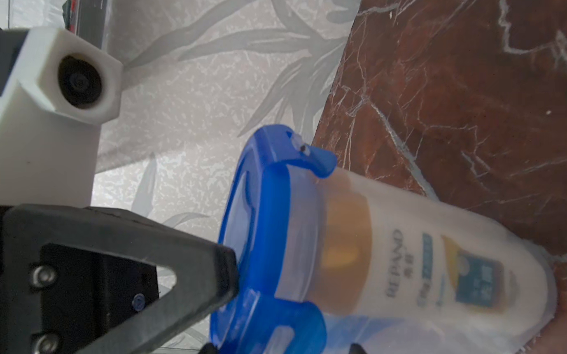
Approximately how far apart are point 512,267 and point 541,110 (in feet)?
0.286

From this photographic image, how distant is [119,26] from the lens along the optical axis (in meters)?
0.413

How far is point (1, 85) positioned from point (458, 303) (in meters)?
0.206

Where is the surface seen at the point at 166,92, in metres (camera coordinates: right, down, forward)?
(-0.189, -0.126, 0.454)

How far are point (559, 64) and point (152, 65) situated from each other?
46.2cm

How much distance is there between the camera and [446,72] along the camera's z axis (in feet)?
0.738

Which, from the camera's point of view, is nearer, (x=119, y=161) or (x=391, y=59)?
(x=391, y=59)

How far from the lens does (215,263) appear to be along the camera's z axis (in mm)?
82

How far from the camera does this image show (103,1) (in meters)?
0.383

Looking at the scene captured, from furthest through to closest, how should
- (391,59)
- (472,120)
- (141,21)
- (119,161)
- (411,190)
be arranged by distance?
(119,161)
(141,21)
(391,59)
(411,190)
(472,120)

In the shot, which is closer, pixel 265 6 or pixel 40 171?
pixel 40 171

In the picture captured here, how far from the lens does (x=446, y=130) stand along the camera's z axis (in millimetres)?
210

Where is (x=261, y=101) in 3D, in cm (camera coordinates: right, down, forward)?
(-3.9, -11.9, 48.8)

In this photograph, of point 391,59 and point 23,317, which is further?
point 391,59

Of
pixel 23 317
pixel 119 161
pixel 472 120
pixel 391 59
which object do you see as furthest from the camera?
pixel 119 161

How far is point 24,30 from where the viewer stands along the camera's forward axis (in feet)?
0.398

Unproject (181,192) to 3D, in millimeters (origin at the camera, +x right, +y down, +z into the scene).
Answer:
(-191, 28, 514)

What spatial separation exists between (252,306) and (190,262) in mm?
23

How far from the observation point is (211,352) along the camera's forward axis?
84mm

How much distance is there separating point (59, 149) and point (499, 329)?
0.211 m

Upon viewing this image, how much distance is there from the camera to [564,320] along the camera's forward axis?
0.122m

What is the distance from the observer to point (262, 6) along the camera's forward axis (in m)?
0.441

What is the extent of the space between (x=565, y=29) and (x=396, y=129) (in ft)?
0.402
